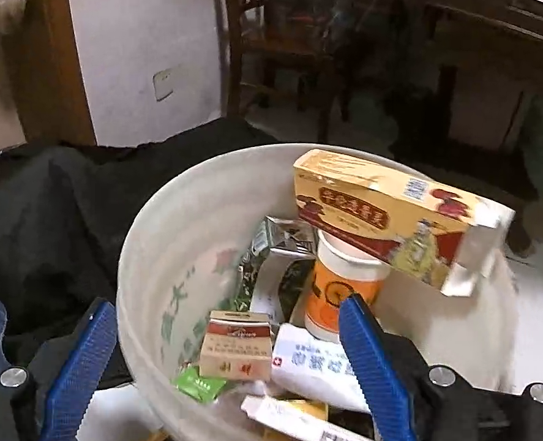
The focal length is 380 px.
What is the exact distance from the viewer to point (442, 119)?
1.07m

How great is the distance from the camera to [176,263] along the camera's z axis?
0.945 feet

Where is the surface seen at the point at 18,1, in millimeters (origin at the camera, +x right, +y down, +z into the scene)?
(-533, -471, 572)

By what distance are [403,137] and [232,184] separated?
100.1 cm

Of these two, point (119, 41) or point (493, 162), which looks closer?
point (119, 41)

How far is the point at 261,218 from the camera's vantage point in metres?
0.33

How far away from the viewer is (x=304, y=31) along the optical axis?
4.498 feet

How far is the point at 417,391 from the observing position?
0.246 ft

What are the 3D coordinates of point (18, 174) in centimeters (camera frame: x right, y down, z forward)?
(-52.3, -8.9, 65.0)

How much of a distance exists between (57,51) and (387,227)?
80.9 cm

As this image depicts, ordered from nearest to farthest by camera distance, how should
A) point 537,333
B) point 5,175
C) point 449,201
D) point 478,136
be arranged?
point 449,201, point 5,175, point 537,333, point 478,136

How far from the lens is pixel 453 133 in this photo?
3.510 ft

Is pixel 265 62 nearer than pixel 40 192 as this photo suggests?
No

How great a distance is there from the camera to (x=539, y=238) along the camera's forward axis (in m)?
1.08

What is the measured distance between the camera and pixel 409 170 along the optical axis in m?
0.28

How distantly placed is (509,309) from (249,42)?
1.26 m

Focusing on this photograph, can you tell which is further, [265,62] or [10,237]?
[265,62]

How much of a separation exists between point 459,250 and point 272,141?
3.255ft

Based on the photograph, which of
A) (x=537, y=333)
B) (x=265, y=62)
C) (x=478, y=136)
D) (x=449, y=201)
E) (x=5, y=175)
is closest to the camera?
(x=449, y=201)

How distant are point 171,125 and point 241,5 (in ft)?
1.70

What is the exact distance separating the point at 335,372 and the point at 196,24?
1.20 metres

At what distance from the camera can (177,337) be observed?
313 millimetres

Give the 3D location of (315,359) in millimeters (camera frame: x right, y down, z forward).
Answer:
(38, 115, 297)
